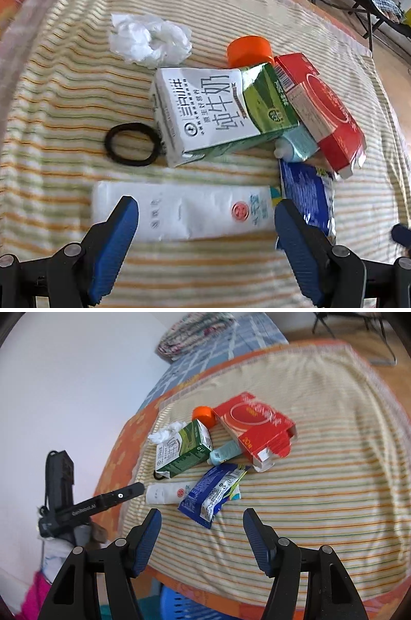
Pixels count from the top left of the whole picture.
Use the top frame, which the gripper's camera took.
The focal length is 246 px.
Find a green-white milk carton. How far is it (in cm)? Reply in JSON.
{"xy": [216, 109], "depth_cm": 17.4}
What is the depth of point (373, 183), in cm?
27.2
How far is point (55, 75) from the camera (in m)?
0.17
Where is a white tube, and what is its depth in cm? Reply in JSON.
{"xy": [187, 210], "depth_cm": 16.3}
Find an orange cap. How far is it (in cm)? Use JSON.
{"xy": [249, 49], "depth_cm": 21.4}
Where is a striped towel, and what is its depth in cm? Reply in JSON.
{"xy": [203, 278], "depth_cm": 15.7}
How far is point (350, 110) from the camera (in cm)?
31.0
